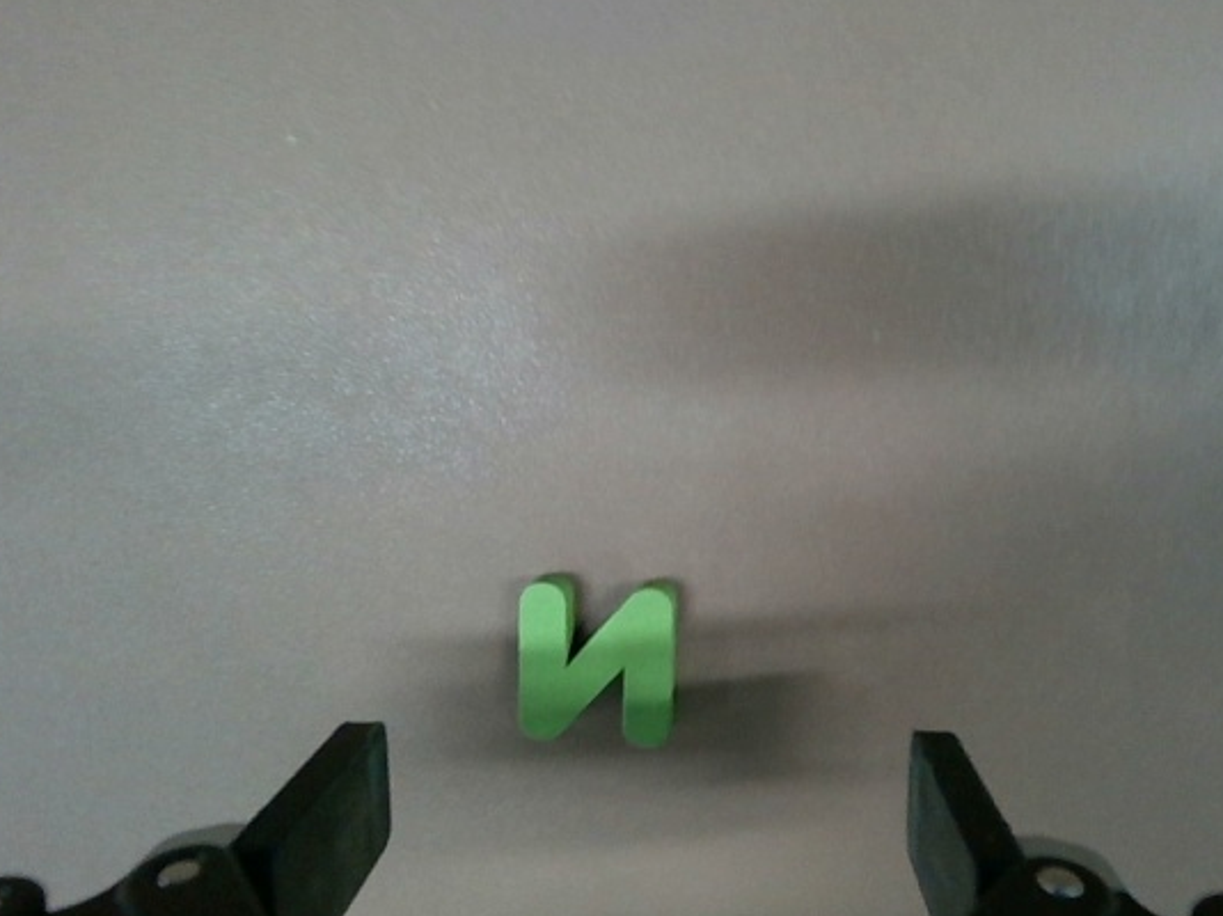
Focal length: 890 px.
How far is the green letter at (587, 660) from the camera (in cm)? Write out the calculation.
Physical span ≈ 3.0 cm
Opposite edges: (519, 657), (674, 665)
Apparent span = √((674 − 519)² + (665 − 657)²) = 155 px
Depth = focal length × physical span ÷ apparent span = 890 × 3.0 ÷ 155 = 17.2 cm
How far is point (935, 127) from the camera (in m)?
0.163
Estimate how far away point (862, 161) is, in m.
0.164
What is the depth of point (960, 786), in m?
0.129
